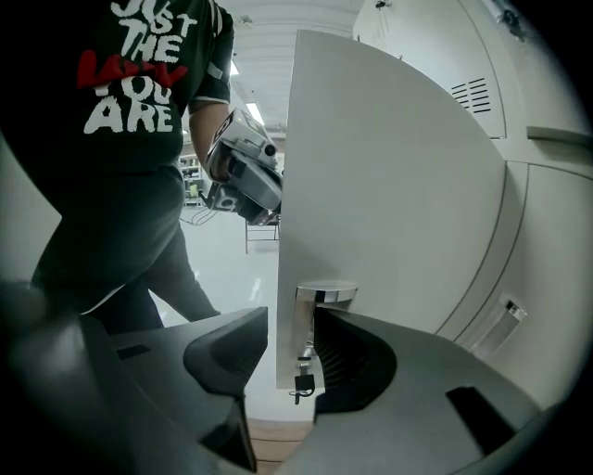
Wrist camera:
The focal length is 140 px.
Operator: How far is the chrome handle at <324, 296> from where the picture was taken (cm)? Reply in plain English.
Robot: Its depth is about 8.4 cm.
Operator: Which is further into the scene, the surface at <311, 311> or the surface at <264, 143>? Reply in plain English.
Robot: The surface at <264, 143> is deeper.
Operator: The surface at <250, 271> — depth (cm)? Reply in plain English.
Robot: About 165.6 cm.
